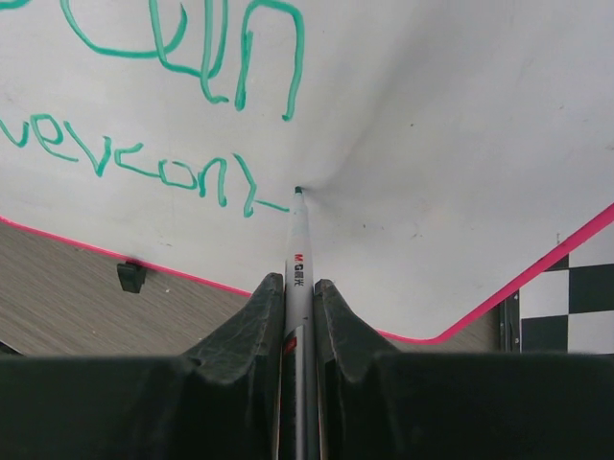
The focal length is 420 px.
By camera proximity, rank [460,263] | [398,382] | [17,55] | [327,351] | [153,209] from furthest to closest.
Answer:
[153,209]
[460,263]
[17,55]
[327,351]
[398,382]

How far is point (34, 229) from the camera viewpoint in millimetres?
310

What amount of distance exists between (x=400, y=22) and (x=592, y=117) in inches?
2.55

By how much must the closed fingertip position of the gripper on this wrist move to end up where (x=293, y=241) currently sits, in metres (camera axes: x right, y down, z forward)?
(-0.002, -0.016, 0.008)

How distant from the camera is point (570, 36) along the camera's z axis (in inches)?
4.21

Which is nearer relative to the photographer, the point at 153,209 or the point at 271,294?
the point at 271,294

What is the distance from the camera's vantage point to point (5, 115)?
19.9 centimetres

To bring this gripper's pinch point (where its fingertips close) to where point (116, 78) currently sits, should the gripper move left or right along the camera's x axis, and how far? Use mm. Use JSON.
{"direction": "left", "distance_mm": 71}

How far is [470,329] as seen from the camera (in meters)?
0.337

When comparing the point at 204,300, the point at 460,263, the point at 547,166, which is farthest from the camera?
the point at 204,300

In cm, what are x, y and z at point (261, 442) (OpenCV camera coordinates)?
(-0.8, 3.7, 7.1)

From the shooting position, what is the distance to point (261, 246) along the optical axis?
24.2 cm

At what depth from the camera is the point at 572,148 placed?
5.27 inches

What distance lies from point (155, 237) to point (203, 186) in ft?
0.272

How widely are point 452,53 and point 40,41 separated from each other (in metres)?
0.147

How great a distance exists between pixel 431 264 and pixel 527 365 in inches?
7.29

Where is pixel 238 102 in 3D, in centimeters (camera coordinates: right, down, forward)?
(-2.5, -4.7, 15.4)

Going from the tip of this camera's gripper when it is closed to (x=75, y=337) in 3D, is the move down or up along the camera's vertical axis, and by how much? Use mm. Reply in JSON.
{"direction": "down", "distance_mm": 74}

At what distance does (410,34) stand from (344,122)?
3.9 cm

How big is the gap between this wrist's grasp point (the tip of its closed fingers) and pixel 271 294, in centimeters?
2.9

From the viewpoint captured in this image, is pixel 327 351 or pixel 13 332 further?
pixel 13 332

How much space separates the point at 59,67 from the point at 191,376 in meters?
0.169

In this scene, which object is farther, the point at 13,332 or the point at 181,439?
the point at 13,332

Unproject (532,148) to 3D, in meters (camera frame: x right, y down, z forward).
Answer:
(0.075, -0.027, 0.138)

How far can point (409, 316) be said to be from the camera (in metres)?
0.269

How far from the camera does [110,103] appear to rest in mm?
173

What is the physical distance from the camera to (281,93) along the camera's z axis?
0.146m
